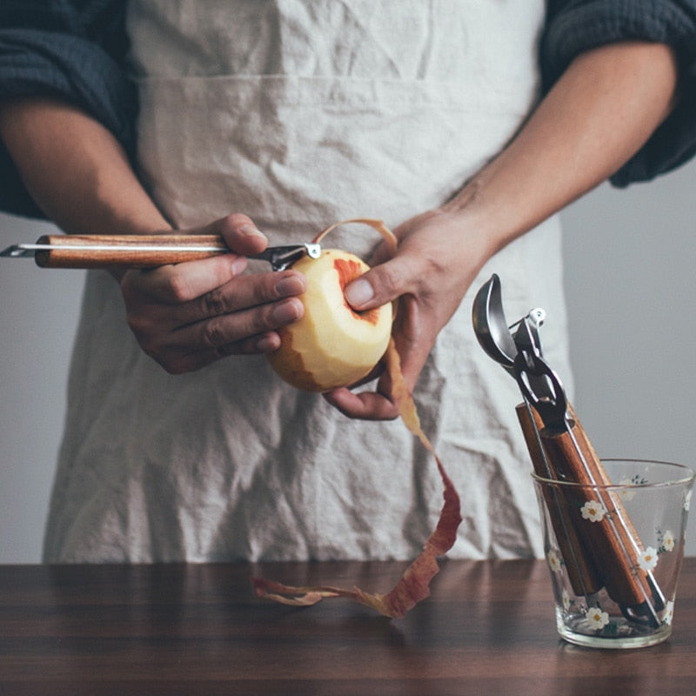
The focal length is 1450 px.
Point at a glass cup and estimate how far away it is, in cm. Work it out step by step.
Pixel: (616, 552)
Opposite edges: (602, 647), (630, 459)
Size in pixels = sqrt((630 - 602)^2 + (647 - 459)^2) = 190 px
Physical size: about 9.6 cm
Distance = focal length * physical size / size in pixels = 1450 * 9.6 / 190 = 73.3 cm
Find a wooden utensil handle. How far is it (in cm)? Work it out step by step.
Pixel: (126, 250)
Opposite edges: (36, 253), (227, 248)
Size in pixels = sqrt((227 - 36)^2 + (253 - 248)^2) = 191 px
Physical size: about 10.5 cm
Distance = focal length * physical size / size in pixels = 1450 * 10.5 / 191 = 79.7 cm
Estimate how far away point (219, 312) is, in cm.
87.5
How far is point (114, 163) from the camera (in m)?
1.021
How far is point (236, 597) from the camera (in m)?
0.830
